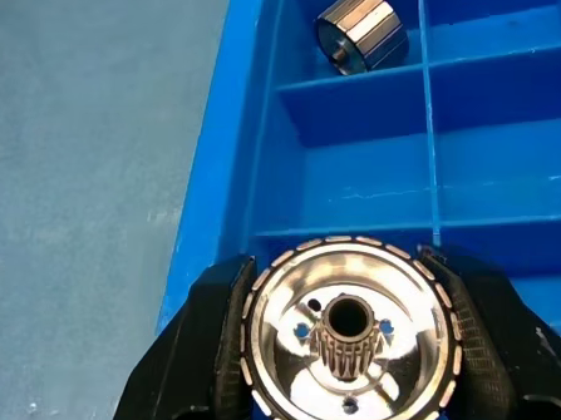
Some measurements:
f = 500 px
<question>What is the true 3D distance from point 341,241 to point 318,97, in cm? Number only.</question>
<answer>8.4</answer>
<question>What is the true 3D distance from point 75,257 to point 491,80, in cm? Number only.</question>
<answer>17.6</answer>
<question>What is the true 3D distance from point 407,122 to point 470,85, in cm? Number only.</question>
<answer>2.4</answer>
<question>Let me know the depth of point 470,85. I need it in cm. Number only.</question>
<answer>15.0</answer>
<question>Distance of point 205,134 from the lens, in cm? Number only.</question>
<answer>13.7</answer>
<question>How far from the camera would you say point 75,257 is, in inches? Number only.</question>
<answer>8.4</answer>
